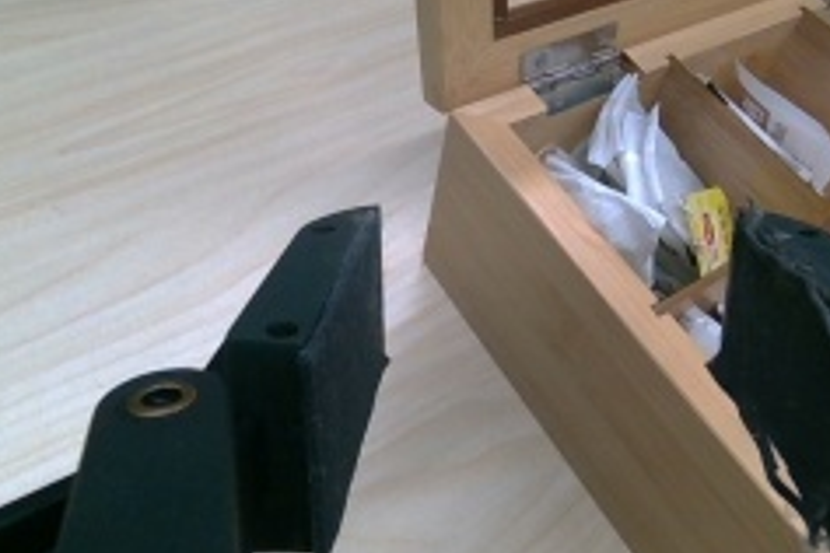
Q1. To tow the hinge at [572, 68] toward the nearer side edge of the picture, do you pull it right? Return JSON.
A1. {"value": "yes"}

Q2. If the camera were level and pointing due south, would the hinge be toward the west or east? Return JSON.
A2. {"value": "west"}

